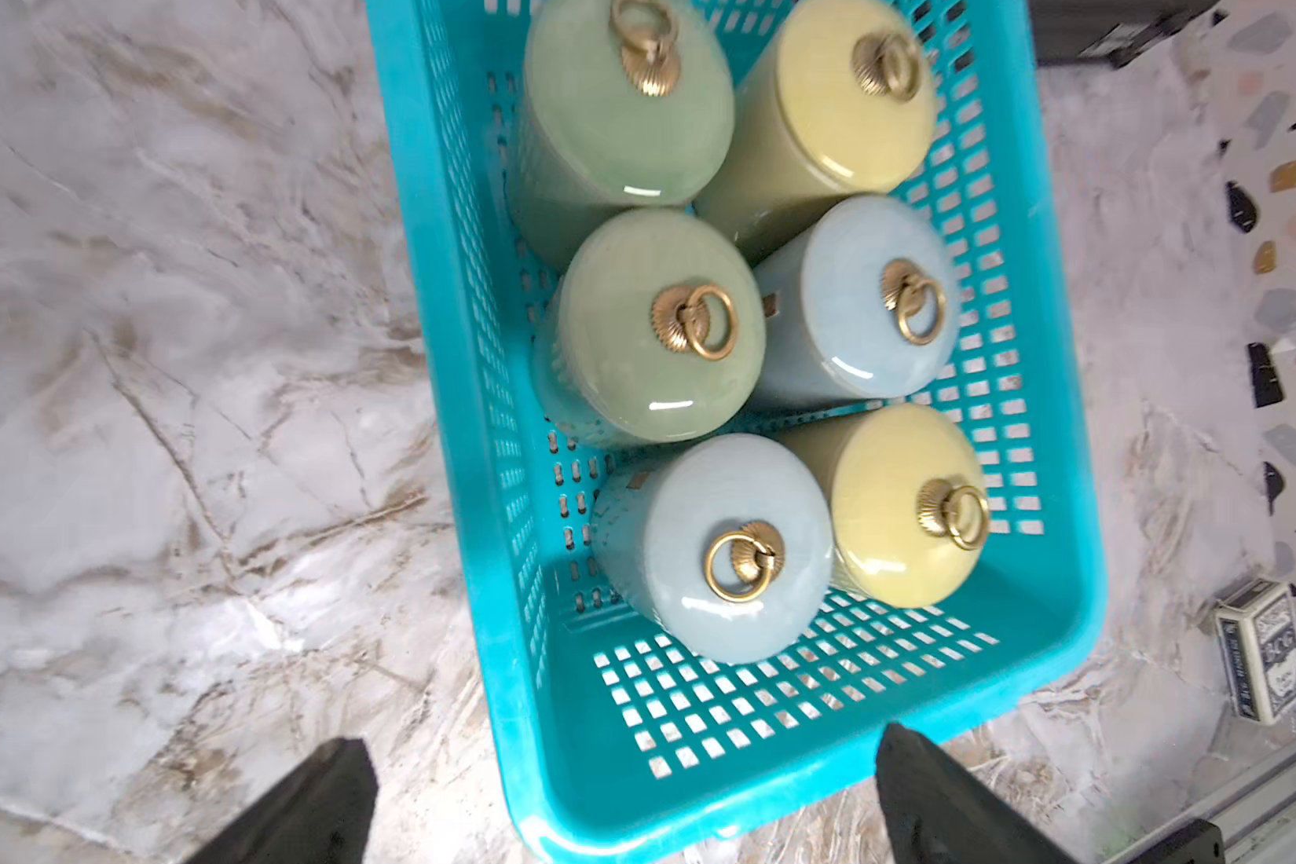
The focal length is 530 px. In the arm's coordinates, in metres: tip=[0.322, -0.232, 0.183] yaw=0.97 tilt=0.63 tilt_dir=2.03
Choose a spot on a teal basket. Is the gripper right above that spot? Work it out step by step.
Teal basket: pixel (658, 748)
Going straight down, the gripper lands at: (538, 634)
Error right in the image ≈ 0.043 m
Error up in the image ≈ -0.042 m
Image right, in the arm's axes = (cos(yaw), sin(yaw)) = (cos(0.97), sin(0.97)) = (0.565, 0.825)
Image up, in the arm's axes = (-sin(yaw), cos(yaw)) = (-0.825, 0.565)
Move = error right · image right + error up · image up = 0.043 · (0.565, 0.825) + (-0.042) · (-0.825, 0.565) = (0.059, 0.012) m
Target = tip + move = (0.322, -0.232) + (0.059, 0.012) = (0.381, -0.220) m
Distance to move = √(0.059² + 0.012²) = 0.060 m
Lined up (within 0.02 m)? 0.060 ≥ 0.02, so no
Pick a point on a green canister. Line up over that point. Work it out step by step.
Green canister: pixel (627, 106)
Going straight down, the gripper lands at: (538, 634)
Error right in the image ≈ 0.025 m
Error up in the image ≈ 0.166 m
Image right, in the arm's axes = (cos(yaw), sin(yaw)) = (cos(0.97), sin(0.97)) = (0.565, 0.825)
Image up, in the arm's axes = (-sin(yaw), cos(yaw)) = (-0.825, 0.565)
Move = error right · image right + error up · image up = 0.025 · (0.565, 0.825) + 0.166 · (-0.825, 0.565) = (-0.123, 0.114) m
Target = tip + move = (0.322, -0.232) + (-0.123, 0.114) = (0.199, -0.118) m
Distance to move = √((-0.123)² + 0.114²) = 0.168 m
Lined up to begin with (within 0.02 m)? 0.168 ≥ 0.02, so no
